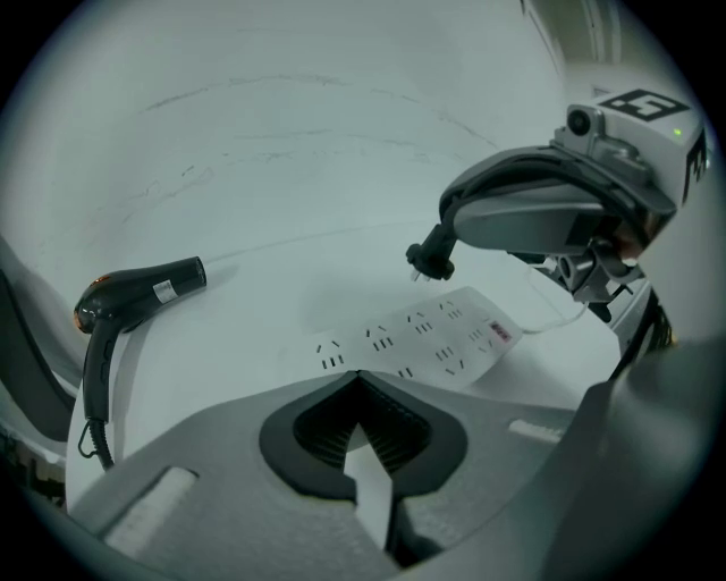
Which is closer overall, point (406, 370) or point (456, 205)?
point (456, 205)

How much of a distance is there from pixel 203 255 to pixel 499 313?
0.48 meters

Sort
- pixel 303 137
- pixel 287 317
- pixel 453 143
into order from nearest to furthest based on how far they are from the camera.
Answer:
1. pixel 287 317
2. pixel 303 137
3. pixel 453 143

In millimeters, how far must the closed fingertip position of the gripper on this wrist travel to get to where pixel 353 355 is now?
28

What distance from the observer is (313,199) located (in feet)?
1.03

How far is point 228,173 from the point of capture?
21.2 centimetres

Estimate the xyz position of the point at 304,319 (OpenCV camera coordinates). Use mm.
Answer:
(-63, 34, 182)

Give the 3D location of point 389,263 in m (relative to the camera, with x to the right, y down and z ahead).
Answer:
(0.046, -0.041, 0.279)

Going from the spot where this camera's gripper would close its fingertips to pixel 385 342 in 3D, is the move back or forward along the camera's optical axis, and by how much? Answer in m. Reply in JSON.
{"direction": "forward", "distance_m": 0.032}

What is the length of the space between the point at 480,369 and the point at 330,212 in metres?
0.36

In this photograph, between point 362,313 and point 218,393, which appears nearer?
point 218,393

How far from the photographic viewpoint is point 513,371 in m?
0.13

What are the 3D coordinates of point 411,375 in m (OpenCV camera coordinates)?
(0.040, 0.070, 0.127)

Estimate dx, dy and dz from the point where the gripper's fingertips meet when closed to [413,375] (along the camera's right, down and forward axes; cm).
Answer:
(3.4, 1.7, 1.7)

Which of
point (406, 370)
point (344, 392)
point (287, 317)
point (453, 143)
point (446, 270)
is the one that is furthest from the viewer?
point (453, 143)

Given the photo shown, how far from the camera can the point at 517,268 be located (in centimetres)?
30.3

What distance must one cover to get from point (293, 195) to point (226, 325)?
0.25 m

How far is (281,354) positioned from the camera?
0.484 feet

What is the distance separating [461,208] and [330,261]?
0.23m

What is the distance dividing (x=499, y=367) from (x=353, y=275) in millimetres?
213

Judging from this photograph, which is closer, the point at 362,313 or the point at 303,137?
the point at 362,313

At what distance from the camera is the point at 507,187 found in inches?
2.43

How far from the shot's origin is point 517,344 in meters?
0.16

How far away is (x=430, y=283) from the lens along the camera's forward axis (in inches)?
9.57

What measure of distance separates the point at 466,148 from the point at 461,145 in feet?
0.11

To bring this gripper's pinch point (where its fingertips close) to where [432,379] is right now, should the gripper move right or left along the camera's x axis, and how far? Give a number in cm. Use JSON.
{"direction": "right", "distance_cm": 5.0}

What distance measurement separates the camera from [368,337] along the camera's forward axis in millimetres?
144
